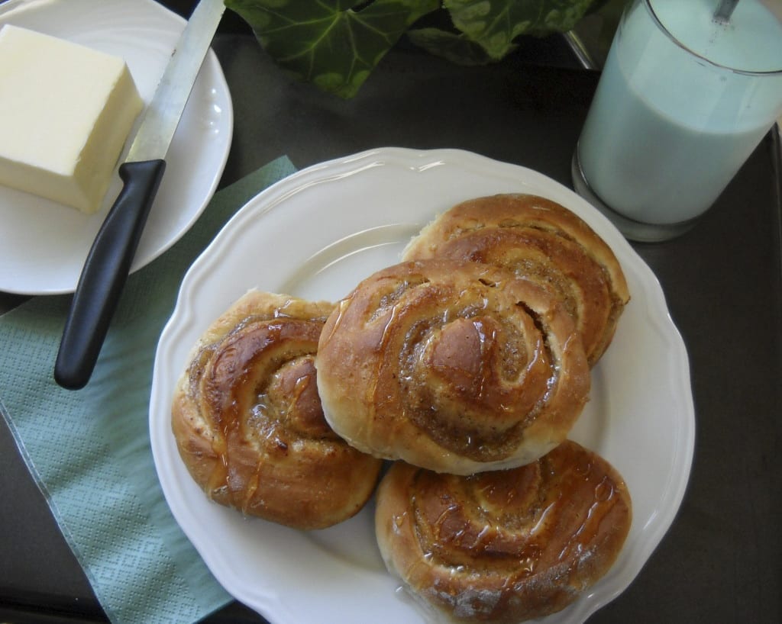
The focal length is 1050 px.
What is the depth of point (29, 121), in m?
0.49
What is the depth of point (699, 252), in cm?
52.7
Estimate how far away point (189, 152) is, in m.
0.52
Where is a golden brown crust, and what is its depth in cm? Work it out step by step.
Pixel: (452, 368)
Edges: (318, 356), (588, 380)
Span in pixels = √((588 - 318)² + (380 - 356)²) = 271 px
Physical span ≈ 10.7 cm
Distance = focal length × physical span / span in pixels = 1050 × 10.7 / 271 = 41.5 cm
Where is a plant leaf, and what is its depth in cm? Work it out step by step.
Pixel: (450, 46)
Edges: (408, 32), (492, 60)
Span in pixels = √((492 - 408)² + (60 - 32)²) = 89 px
Physical span ≈ 4.6 cm
Distance = focal length × physical span / span in pixels = 1050 × 4.6 / 89 = 54.3 cm
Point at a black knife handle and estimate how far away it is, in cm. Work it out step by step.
Pixel: (105, 273)
Edges: (63, 387), (148, 161)
Span in pixels = √((148 - 63)² + (387 - 161)²) = 241 px
Physical span ≈ 10.8 cm
Distance = focal length × physical span / span in pixels = 1050 × 10.8 / 241 = 47.1 cm
